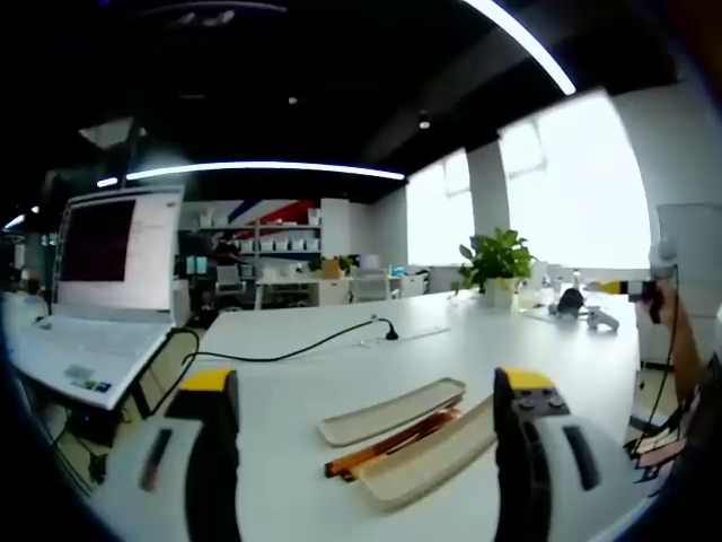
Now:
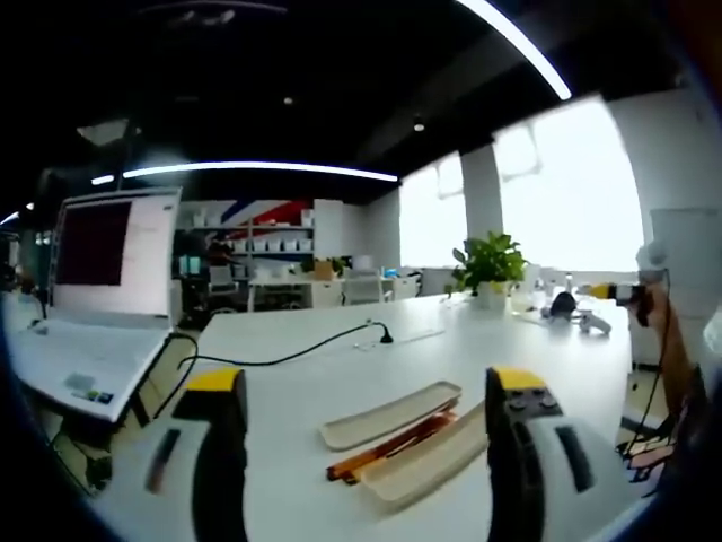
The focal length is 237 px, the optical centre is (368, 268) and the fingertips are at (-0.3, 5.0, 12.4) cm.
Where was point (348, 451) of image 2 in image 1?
[347, 447]
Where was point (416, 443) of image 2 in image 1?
[418, 439]
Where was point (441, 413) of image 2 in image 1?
[445, 410]
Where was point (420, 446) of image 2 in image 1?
[421, 443]
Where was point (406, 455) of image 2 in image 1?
[407, 452]
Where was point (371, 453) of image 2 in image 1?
[371, 449]
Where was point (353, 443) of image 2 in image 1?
[353, 439]
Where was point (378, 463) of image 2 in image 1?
[378, 460]
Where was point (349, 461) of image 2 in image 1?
[348, 457]
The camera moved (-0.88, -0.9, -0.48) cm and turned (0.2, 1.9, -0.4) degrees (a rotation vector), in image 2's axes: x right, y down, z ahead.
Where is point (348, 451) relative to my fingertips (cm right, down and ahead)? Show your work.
Match in image 1: (347, 447)
Lens distortion: significant, but it mostly cancels in the depth
With the camera's turn undone = (347, 447) rotated by (-0.2, -1.9, 0.4) degrees = (338, 449)
Shift in x = 338 - 348 = -10 px
Pixels from centre = 338 - 368 = -30 px
Depth = (focal length × move right - pixels from centre × move ahead) / shift = (237 × (-0.88) - (-30) × (-0.48)) / (-10) = (-208.56 - 14.4) / (-10) = -222.96 / (-10) = 22.3 cm
Right of the camera ≈ -2.4 cm
Down from the camera ≈ 22.3 cm
Offset = (right, down, depth) - fingertips = (-2.4, 22.3, 22.3) - (-0.3, 5.0, 12.4) = (-2.1, 17.3, 9.9) cm
Is that point where the fingertips would close? no
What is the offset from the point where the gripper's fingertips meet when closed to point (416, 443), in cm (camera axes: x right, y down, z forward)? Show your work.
Match in image 1: (418, 439)
Lens distortion: too large to triangulate
Depth by eye ≈ 22.8 cm
Right of the camera ≈ 6.0 cm
Down from the camera ≈ 21.5 cm
Offset = (right, down, depth) - fingertips = (6.0, 21.5, 22.8) - (-0.3, 5.0, 12.4) = (6.3, 16.5, 10.4) cm
Is that point where the fingertips would close? no
